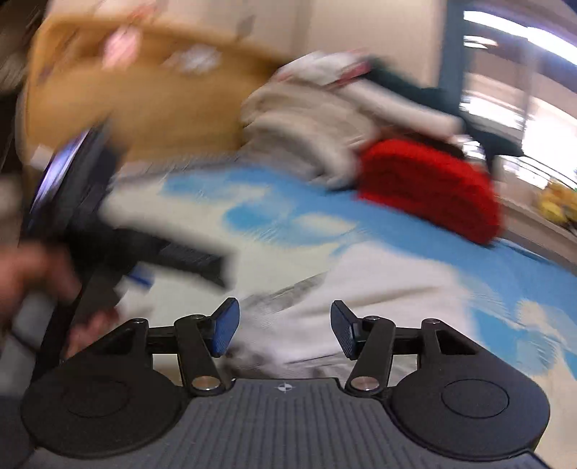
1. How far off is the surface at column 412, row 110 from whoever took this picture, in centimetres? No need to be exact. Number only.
85
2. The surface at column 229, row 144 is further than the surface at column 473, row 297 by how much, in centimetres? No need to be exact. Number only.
73
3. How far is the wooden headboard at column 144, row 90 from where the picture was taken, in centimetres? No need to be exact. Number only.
76
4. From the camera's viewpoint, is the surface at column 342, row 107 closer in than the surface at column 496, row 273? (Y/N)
N
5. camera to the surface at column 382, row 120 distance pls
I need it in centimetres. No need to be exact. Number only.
92
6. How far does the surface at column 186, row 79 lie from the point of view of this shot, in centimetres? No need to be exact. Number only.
88
